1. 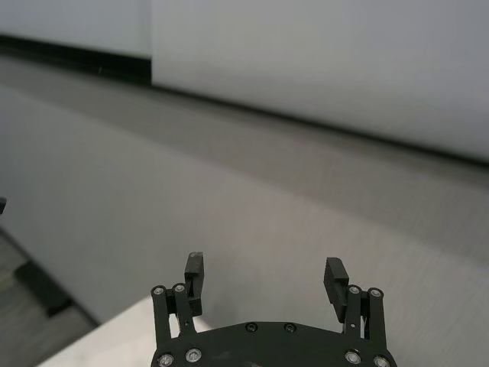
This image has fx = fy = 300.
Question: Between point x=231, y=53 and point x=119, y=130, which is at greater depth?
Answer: point x=119, y=130

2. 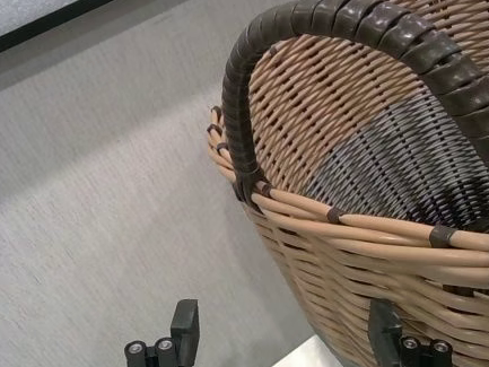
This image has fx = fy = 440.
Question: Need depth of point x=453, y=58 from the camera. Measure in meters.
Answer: 0.118

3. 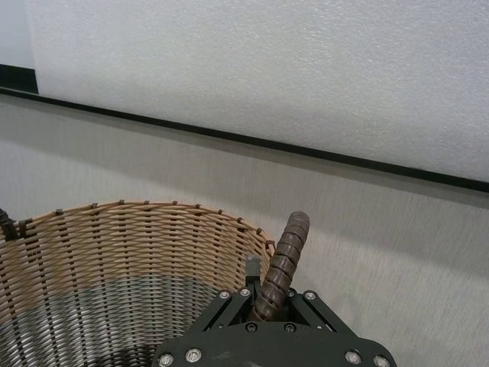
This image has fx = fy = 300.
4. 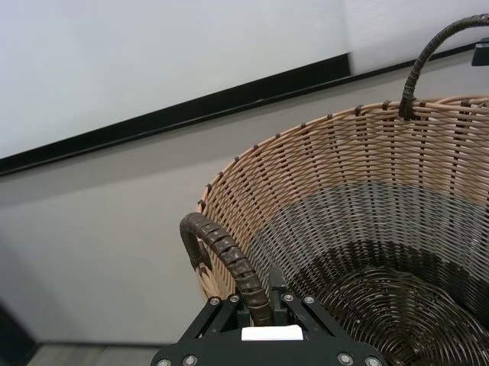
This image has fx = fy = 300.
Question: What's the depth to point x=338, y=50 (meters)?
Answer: 0.545

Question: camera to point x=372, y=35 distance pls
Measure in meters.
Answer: 0.542

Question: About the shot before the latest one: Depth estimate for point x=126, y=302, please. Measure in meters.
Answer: 0.420

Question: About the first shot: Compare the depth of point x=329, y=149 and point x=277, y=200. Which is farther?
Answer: point x=277, y=200

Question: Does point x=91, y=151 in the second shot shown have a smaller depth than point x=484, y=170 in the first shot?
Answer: no

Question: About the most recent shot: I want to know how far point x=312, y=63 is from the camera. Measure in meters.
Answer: 0.542

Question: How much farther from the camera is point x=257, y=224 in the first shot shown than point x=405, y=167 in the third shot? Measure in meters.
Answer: 0.193

